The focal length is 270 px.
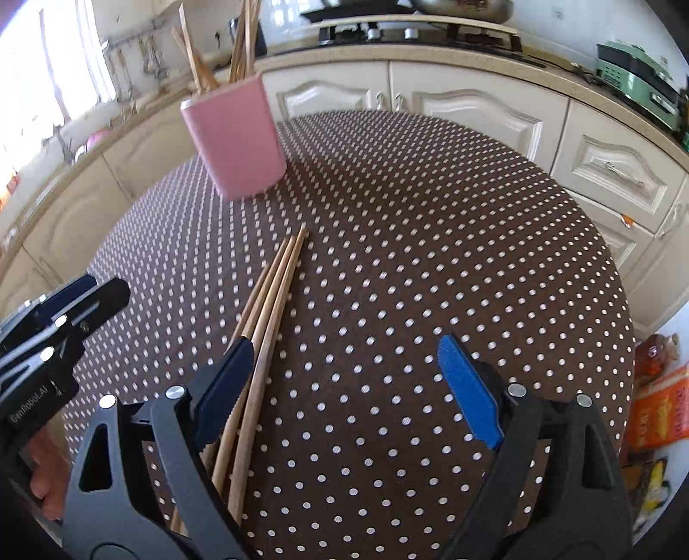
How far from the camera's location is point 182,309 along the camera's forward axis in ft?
0.547

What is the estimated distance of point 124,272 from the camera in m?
0.203

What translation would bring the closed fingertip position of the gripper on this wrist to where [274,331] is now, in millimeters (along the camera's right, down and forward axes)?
(-42, 1, 16)

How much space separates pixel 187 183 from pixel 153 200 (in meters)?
0.058

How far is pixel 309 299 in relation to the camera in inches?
6.31

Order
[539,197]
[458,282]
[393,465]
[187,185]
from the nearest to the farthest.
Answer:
[393,465], [458,282], [539,197], [187,185]

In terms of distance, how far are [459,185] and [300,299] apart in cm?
16.6

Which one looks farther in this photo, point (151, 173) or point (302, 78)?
point (151, 173)

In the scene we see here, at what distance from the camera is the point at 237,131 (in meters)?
0.193

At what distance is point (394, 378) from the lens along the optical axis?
4.88 inches

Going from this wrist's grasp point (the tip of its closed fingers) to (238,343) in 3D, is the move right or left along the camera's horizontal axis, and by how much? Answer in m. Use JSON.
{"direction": "left", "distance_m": 0.044}

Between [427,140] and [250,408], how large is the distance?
306 millimetres

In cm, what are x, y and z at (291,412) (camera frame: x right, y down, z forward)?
(-2.8, 7.5, 11.8)

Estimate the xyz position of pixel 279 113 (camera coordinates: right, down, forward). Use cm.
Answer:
(-20.9, -46.8, 71.1)

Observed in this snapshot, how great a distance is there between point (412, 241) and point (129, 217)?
0.362 metres

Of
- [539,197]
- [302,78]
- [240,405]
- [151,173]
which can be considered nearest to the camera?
[240,405]

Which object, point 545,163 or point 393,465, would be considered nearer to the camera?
point 393,465

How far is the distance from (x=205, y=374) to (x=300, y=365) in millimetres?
64

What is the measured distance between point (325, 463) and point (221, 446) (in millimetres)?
55

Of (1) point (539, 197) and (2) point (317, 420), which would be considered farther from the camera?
(1) point (539, 197)

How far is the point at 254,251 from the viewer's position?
192 millimetres

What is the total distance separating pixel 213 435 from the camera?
0.213ft

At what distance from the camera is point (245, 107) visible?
18.3cm

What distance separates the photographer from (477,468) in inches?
3.39

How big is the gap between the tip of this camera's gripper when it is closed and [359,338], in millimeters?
13

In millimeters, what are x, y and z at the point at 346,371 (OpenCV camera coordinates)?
(0, 55, 130)

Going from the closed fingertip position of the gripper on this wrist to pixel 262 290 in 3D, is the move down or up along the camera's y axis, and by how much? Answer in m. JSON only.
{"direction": "up", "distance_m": 0.021}
